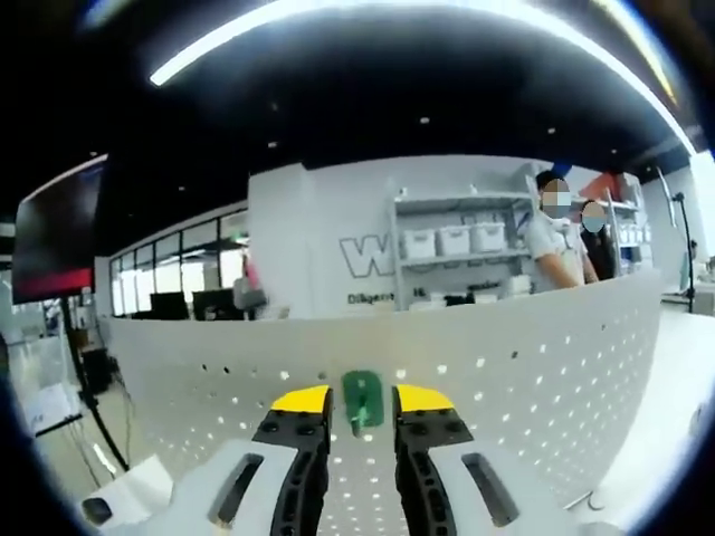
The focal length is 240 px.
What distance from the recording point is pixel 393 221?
1990mm

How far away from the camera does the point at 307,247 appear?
8.641ft

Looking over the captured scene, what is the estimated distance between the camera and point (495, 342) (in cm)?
12.9

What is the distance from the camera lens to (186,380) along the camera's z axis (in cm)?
15.5

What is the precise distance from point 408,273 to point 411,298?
0.921ft

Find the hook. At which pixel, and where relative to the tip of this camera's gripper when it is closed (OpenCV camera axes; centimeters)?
[362, 400], offset (-1.1, 2.5, 1.0)

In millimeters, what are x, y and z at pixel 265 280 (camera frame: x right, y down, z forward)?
(-1121, 57, 2591)

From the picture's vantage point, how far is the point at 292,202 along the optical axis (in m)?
2.614

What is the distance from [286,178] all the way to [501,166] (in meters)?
2.733

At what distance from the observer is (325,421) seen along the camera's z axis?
8.0cm

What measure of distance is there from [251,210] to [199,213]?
182.5 cm

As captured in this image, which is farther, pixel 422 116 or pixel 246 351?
pixel 422 116

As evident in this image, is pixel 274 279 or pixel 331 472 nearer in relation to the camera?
pixel 331 472

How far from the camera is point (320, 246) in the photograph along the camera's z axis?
107.14 inches

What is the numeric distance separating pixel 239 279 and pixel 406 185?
7.307 ft

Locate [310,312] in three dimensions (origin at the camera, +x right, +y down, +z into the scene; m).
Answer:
(-0.570, 0.397, 2.537)

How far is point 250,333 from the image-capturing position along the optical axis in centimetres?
14.6

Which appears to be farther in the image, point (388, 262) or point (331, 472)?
point (388, 262)
